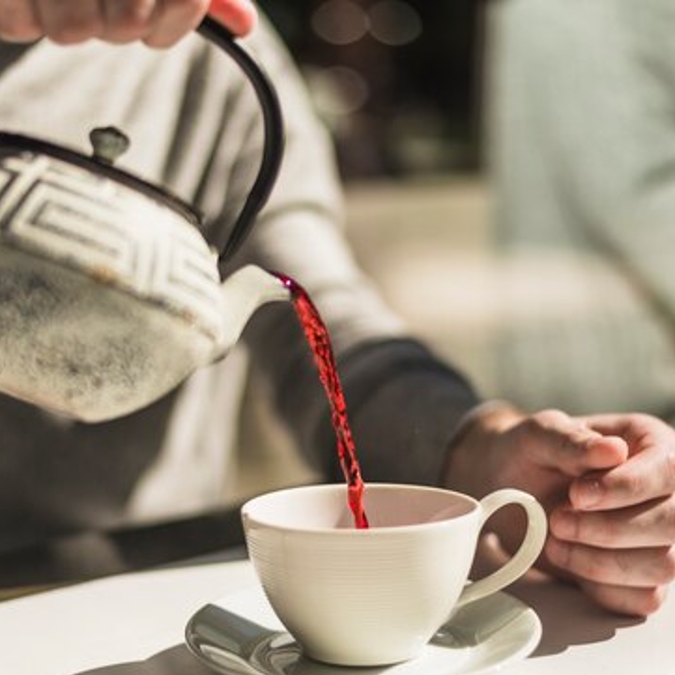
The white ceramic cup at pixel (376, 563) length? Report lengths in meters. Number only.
0.117
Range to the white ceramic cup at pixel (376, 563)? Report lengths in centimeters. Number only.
77.9
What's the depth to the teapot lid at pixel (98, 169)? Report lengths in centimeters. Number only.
81.8
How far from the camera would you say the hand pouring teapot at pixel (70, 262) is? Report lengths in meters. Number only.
0.796
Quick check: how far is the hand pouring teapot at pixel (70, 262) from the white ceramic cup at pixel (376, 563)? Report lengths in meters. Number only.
0.176
